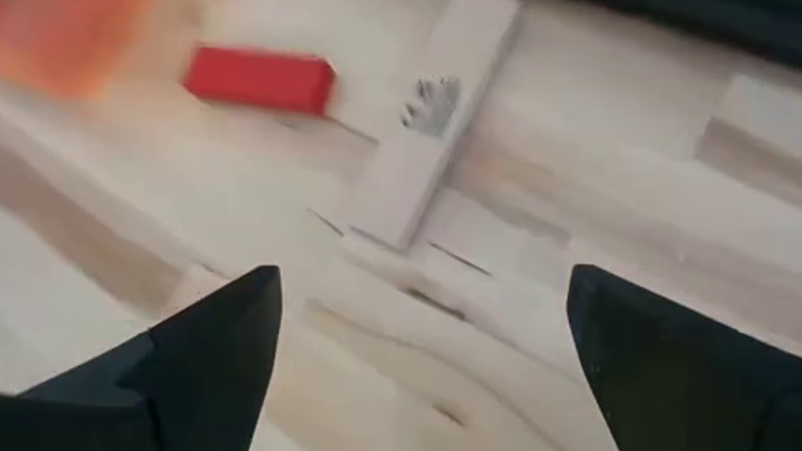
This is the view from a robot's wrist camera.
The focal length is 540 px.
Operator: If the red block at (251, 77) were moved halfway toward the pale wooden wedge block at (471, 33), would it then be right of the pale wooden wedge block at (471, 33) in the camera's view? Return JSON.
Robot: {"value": "no"}
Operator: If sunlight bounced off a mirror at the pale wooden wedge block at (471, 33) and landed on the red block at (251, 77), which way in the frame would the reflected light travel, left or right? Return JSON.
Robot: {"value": "left"}
